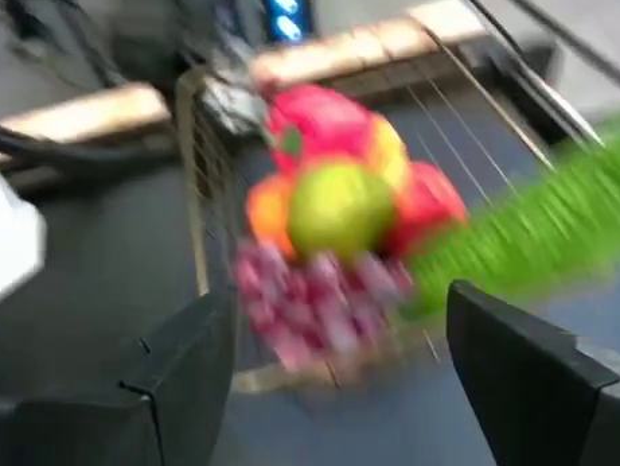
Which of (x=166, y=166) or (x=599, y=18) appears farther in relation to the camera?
(x=599, y=18)

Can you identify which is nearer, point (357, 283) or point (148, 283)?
point (357, 283)

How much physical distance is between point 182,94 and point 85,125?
18.0cm

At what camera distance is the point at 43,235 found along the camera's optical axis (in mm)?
453

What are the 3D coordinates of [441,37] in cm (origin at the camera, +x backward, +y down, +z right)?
(-54.1, -24.5, 16.5)

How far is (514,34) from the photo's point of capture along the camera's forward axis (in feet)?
1.71

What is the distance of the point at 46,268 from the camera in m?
0.42

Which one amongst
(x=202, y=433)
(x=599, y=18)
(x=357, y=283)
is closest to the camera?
(x=202, y=433)

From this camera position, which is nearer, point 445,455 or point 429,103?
point 445,455

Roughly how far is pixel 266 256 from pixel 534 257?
0.14 m

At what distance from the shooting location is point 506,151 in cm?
42.5

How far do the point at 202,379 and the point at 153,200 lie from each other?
41.4 cm

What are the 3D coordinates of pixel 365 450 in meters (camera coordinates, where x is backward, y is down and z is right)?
(-0.285, 0.142, 0.036)

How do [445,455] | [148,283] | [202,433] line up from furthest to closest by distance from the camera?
[148,283]
[445,455]
[202,433]

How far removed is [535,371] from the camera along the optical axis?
0.232 feet

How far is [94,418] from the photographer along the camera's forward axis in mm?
46

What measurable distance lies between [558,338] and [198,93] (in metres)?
0.44

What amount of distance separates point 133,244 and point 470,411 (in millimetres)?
329

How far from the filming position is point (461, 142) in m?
0.44

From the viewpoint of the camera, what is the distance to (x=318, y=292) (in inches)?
9.30

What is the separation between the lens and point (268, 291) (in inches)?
9.79

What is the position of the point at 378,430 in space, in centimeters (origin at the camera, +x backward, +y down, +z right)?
(-29.1, 13.1, 4.6)
